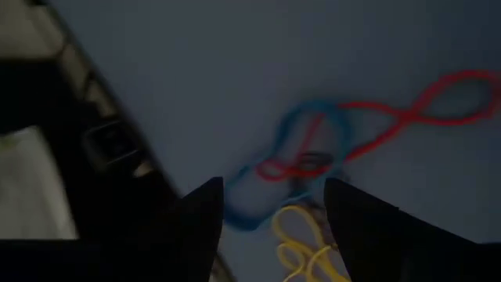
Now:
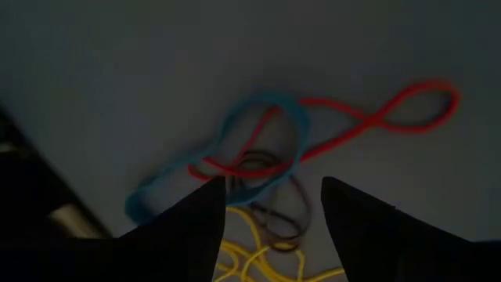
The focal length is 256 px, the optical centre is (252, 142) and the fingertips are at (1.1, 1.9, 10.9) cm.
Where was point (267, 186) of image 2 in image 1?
[319, 183]
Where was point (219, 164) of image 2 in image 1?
[280, 166]
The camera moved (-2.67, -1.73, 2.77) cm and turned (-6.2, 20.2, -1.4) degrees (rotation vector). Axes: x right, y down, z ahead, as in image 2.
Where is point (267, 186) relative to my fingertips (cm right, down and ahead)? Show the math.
Same point in image 1: (319, 183)
Lens distortion: small
Corrected for the turn = (319, 183) rotated by (6.2, -20.2, 1.4) degrees = (226, 154)
Shift in x = 226 − 267 = -41 px
Pixels from centre = 226 − 252 = -26 px
Depth = (focal length × move right − pixels from centre × move ahead) ÷ shift = (256 × (-2.67) − (-26) × 2.77) ÷ (-41) = (-683.52 − (-72.02)) ÷ (-41) = -611.5 ÷ (-41) = 14.9 cm
Right of the camera = (x − centre x) × depth ÷ focal length = (267 − 252) × 14.9 ÷ 256 = 0.9 cm
Down from the camera = (y − centre y) × depth ÷ focal length = (186 − 142) × 14.9 ÷ 256 = 2.6 cm
Offset = (right, down, depth) − fingertips = (0.9, 2.6, 14.9) − (1.1, 1.9, 10.9) = (-0.2, 0.7, 4.0) cm
Between the fingers? no
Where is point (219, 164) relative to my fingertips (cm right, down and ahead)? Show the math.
Same point in image 1: (280, 166)
Lens distortion: small
Corrected for the turn = (280, 166) rotated by (6.2, -20.2, 1.4) degrees = (188, 138)
Shift in x = 188 − 219 = -31 px
Pixels from centre = 188 − 252 = -64 px
Depth = (focal length × move right − pixels from centre × move ahead) ÷ shift = (256 × (-2.67) − (-64) × 2.77) ÷ (-31) = (-683.52 − (-177.28)) ÷ (-31) = -506.24 ÷ (-31) = 16.3 cm
Right of the camera = (x − centre x) × depth ÷ focal length = (219 − 252) × 16.3 ÷ 256 = -2.1 cm
Down from the camera = (y − centre y) × depth ÷ focal length = (164 − 142) × 16.3 ÷ 256 = 1.4 cm
Offset = (right, down, depth) − fingertips = (-2.1, 1.4, 16.3) − (1.1, 1.9, 10.9) = (-3.2, -0.5, 5.4) cm
Between the fingers? no
